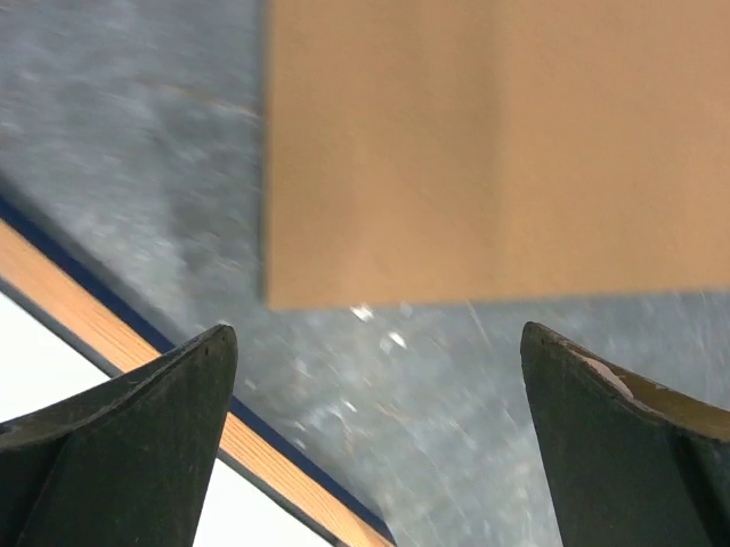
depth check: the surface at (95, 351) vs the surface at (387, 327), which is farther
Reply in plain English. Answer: Of the surface at (95, 351) and the surface at (387, 327), the camera is farther from the surface at (387, 327).
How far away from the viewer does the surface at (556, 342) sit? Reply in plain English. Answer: The image puts the surface at (556, 342) at a depth of 12 centimetres.
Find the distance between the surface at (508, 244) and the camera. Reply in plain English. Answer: The surface at (508, 244) has a depth from the camera of 25 centimetres.
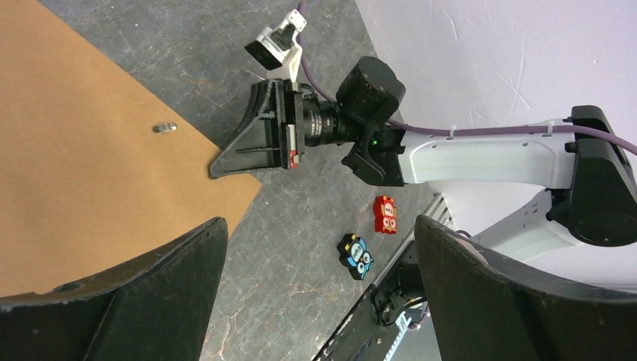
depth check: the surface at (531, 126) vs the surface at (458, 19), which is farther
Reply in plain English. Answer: Of the surface at (531, 126) and the surface at (458, 19), the camera is farther from the surface at (458, 19).
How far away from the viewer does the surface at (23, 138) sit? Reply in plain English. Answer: The image puts the surface at (23, 138) at a depth of 26 centimetres.
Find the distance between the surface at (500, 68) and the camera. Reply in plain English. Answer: The surface at (500, 68) has a depth from the camera of 66 centimetres.
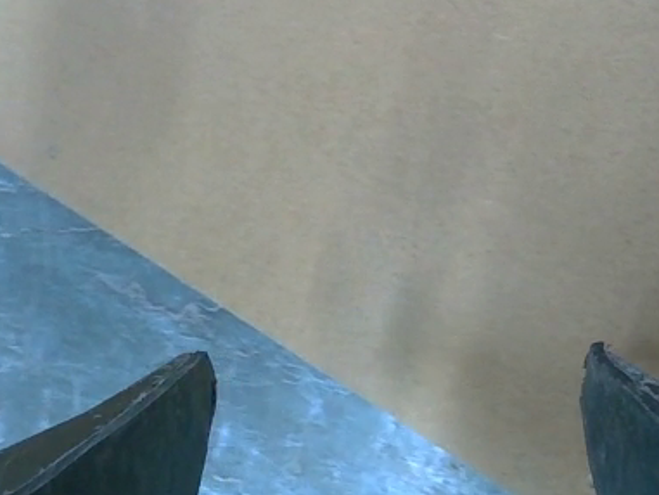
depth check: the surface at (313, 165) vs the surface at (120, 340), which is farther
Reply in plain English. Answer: Of the surface at (313, 165) and the surface at (120, 340), the camera is farther from the surface at (120, 340).
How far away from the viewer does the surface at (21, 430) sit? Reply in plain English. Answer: The image puts the surface at (21, 430) at a depth of 27 centimetres.
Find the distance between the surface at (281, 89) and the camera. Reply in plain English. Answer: The surface at (281, 89) has a depth from the camera of 20 centimetres.
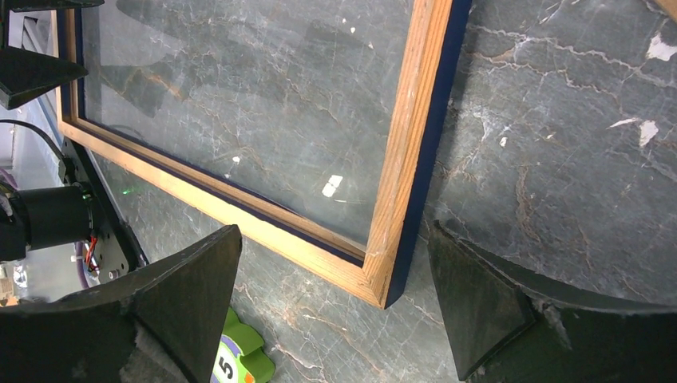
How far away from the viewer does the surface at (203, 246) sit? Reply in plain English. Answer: The image puts the surface at (203, 246) at a depth of 11 centimetres.
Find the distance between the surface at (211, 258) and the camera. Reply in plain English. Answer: The surface at (211, 258) has a depth from the camera of 11 centimetres.
